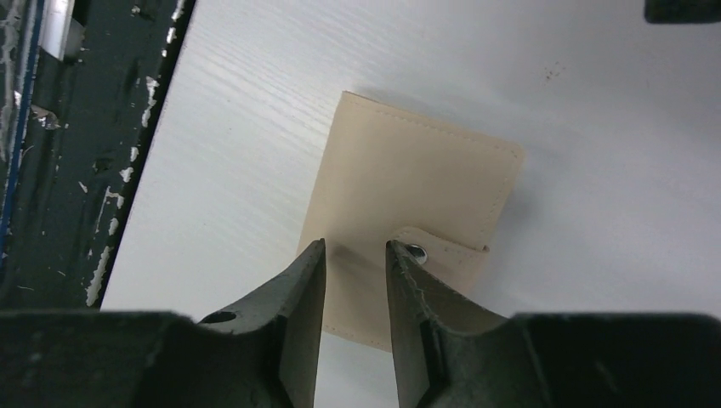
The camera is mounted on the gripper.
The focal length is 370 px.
The fingertips would come level with the card holder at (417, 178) after a forward move of 1.7 centimeters.
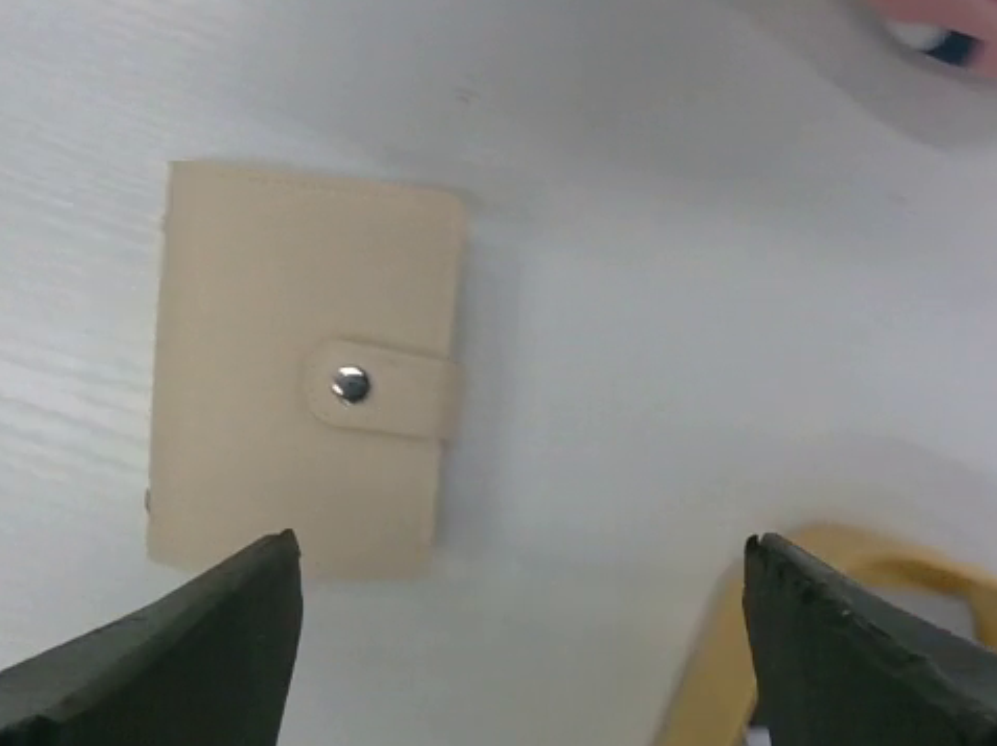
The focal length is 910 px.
The fingertips would come level with the card holder at (308, 293) after a forward move of 9.4 centimeters.
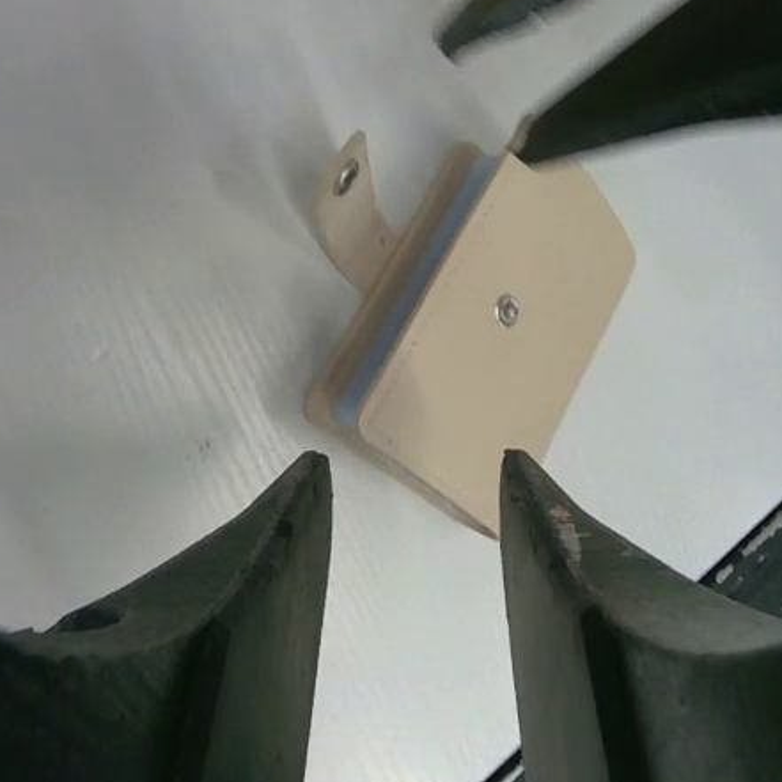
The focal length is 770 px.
The fingertips would come level with the card holder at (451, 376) after a forward move of 4.7 centimeters.
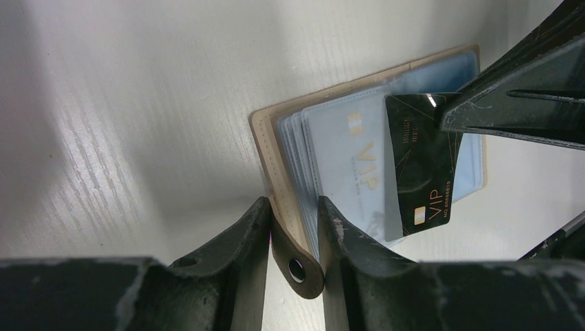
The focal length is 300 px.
The fingertips would come level with the dark credit card after a forward move of 3.8 centimeters.
